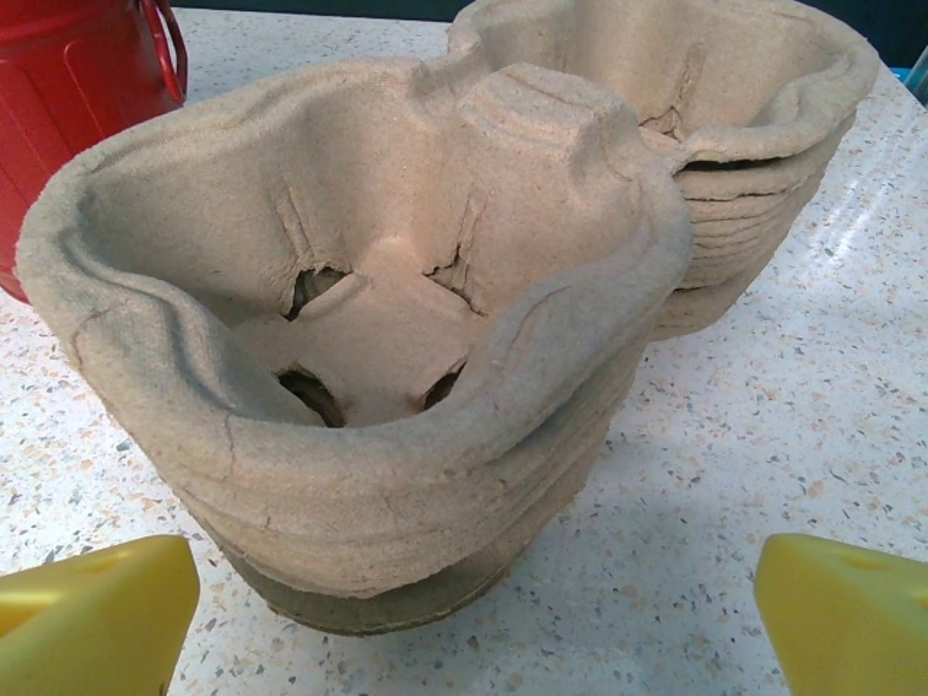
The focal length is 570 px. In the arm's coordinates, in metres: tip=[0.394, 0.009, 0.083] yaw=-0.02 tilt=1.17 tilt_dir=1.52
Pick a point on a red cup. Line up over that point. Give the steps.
Red cup: pixel (89, 71)
Where the gripper would land: (474, 564)
Gap right in the image ~ -0.115 m
Gap up in the image ~ 0.140 m
Image right, in the arm's axes = (cos(yaw), sin(yaw)) = (cos(-0.02), sin(-0.02)) = (1.000, -0.020)
Image up, in the arm's axes = (-sin(yaw), cos(yaw)) = (0.020, 1.000)
Move = gap right * image right + gap up * image up = -0.115 * (1.000, -0.020) + 0.140 * (0.020, 1.000) = (-0.112, 0.142) m
Target = tip + move = (0.394, 0.009) + (-0.112, 0.142) = (0.282, 0.151) m
Distance to move = sqrt((-0.112)**2 + 0.142**2) = 0.181 m
Lined up before the move (within 0.02 m)? 0.181 >= 0.02, so no
